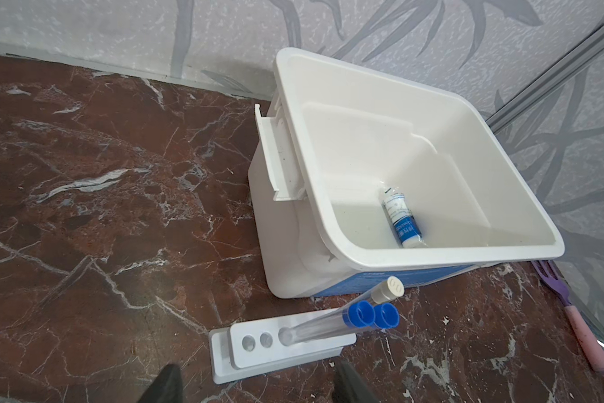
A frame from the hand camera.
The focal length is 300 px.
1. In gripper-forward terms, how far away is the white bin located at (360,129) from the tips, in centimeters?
37.8 cm
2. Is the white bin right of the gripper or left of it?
right
